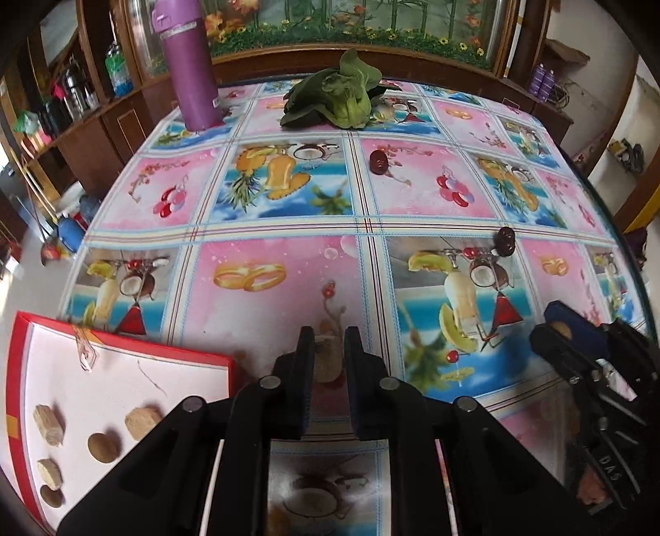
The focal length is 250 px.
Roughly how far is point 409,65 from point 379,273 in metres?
1.163

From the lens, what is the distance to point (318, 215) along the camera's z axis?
7.95 inches

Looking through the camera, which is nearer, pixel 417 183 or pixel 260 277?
pixel 260 277

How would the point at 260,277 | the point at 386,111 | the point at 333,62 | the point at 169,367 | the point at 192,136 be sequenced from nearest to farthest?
1. the point at 169,367
2. the point at 260,277
3. the point at 192,136
4. the point at 386,111
5. the point at 333,62

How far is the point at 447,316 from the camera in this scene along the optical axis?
0.159 metres

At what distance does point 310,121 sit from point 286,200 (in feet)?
0.457

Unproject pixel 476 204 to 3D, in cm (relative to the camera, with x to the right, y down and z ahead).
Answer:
(14.9, -6.7, 21.6)

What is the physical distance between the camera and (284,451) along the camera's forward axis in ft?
0.381

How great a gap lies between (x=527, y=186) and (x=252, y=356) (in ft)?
1.204

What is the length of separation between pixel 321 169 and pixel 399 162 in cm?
8.4

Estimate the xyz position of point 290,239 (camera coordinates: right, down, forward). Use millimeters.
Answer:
(-28, -24, 189)

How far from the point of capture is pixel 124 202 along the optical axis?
0.211m

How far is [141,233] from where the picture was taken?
195mm

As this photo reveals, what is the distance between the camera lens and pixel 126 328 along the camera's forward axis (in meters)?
0.149

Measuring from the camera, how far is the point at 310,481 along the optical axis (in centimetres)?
10.6

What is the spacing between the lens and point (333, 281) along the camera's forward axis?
6.78 inches

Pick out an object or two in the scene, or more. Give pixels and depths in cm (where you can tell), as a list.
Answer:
- bok choy [338, 96]: 23.3 cm
- red-rimmed white tray [123, 351]: 12.9 cm
- purple bottle [189, 69]

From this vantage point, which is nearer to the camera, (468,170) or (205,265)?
(205,265)
